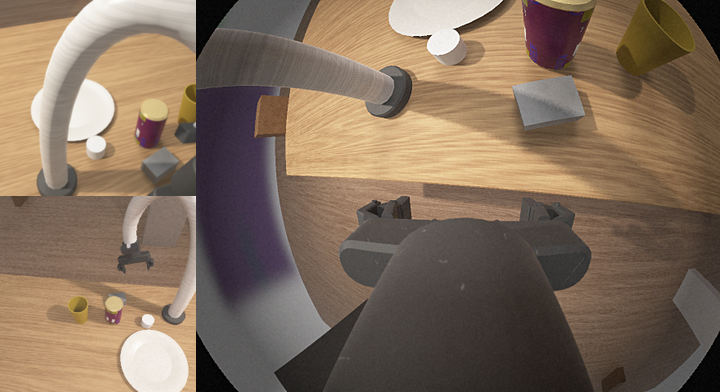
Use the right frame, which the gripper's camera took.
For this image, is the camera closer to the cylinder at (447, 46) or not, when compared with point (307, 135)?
Yep
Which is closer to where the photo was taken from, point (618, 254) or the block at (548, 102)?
The block at (548, 102)
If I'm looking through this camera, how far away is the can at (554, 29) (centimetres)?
Approximately 9.5 centimetres
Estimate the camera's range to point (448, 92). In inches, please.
Approximately 8.9 inches
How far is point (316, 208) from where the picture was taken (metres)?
Approximately 1.880 metres
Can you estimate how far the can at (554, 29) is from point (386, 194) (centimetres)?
Approximately 144.1 centimetres
